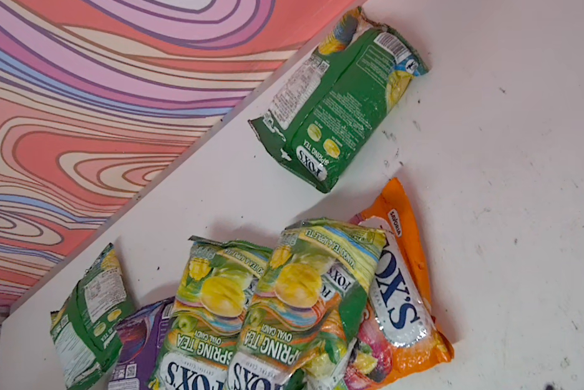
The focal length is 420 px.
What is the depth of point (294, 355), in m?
0.295
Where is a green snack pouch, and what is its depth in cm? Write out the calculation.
Position in the image: (347, 85)
Edge pixels: (282, 165), (392, 29)
Size in the image = sqrt((392 - 282)^2 + (165 - 29)^2) = 175 px
Physical size ≈ 15.9 cm
Depth = focal length * physical size / size in the image = 420 * 15.9 / 175 = 38.2 cm
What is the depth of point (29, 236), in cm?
67.2
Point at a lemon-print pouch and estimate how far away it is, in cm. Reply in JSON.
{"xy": [222, 272], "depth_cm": 41.6}
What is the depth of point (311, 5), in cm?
48.9
